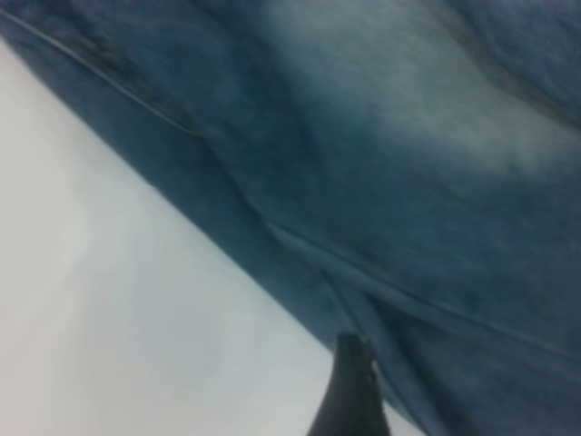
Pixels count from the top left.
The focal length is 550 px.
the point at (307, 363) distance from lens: 24.6 centimeters
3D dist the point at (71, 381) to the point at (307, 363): 11.6 centimeters
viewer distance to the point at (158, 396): 25.9 centimeters
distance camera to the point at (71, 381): 26.8 centimeters
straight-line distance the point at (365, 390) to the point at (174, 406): 18.2 centimeters
